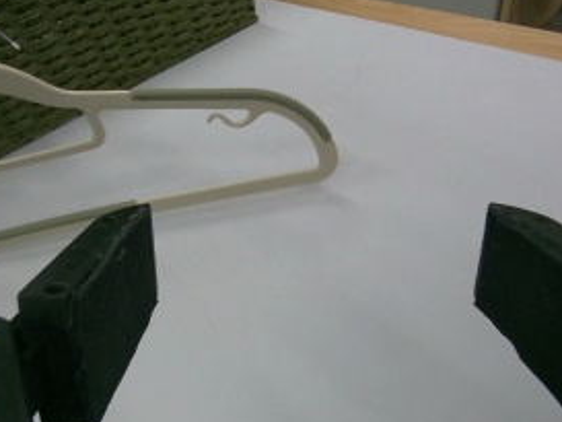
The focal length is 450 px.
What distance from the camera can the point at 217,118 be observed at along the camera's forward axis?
38.3 centimetres

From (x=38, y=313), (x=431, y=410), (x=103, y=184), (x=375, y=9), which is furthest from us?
(x=375, y=9)

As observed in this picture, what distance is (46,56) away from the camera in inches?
14.96

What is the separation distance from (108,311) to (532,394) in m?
0.191

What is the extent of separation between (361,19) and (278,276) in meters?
0.352

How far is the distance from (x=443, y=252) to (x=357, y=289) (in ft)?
0.179

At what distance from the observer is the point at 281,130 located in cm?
36.0

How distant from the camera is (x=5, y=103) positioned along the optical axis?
375 millimetres

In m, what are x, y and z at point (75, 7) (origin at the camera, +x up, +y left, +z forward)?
(0.177, 0.178, 0.380)

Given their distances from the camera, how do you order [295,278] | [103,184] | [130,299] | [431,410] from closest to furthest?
[130,299] < [431,410] < [295,278] < [103,184]

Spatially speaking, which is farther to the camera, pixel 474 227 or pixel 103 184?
pixel 103 184

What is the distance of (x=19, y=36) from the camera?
1.181 ft

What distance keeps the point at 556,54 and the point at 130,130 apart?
1.298 feet

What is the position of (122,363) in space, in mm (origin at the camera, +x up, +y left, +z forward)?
(-27, 28, 79)

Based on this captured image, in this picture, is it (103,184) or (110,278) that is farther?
(103,184)

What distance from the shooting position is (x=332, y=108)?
0.372 m

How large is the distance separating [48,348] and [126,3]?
419mm

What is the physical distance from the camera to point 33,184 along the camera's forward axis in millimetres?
357

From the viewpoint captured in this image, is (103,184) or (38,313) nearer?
(38,313)

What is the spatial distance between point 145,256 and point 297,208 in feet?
0.681

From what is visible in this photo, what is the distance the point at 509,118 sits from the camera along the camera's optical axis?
329 millimetres

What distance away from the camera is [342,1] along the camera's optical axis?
22.32 inches

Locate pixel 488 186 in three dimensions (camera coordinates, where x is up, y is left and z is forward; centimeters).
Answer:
(1.6, -13.1, 28.3)
